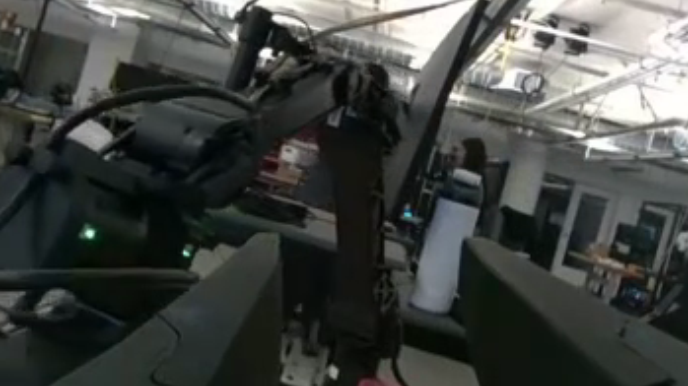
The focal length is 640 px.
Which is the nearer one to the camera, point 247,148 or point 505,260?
point 505,260

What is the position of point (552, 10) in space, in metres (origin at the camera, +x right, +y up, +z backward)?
(1.519, 1.333, -4.635)

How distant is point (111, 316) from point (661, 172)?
5524 mm

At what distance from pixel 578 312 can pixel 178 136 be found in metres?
0.330

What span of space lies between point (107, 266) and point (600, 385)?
32.3 centimetres

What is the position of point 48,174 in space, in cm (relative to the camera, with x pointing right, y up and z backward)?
(-15.4, 1.0, -32.5)

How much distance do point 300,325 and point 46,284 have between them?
20.89 inches

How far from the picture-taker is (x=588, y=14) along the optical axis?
15.027 ft

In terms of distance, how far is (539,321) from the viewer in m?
0.078

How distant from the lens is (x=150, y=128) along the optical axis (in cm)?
38.3

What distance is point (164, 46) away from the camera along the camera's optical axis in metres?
5.173

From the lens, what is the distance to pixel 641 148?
17.039 ft

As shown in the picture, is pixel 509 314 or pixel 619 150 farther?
pixel 619 150

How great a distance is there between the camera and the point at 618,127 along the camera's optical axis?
17.036 ft

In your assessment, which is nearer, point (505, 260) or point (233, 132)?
point (505, 260)

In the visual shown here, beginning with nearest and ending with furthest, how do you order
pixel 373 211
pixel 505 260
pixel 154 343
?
pixel 154 343 → pixel 505 260 → pixel 373 211

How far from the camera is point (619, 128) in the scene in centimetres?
519.2

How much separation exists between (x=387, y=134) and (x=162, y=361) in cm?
57.0

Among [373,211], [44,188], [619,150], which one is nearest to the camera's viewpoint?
[44,188]

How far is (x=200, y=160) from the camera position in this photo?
0.378 metres

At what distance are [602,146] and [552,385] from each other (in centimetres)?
561.2

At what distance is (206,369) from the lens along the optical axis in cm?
6.3

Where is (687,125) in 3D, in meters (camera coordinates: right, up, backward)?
(2.646, 0.532, -5.004)
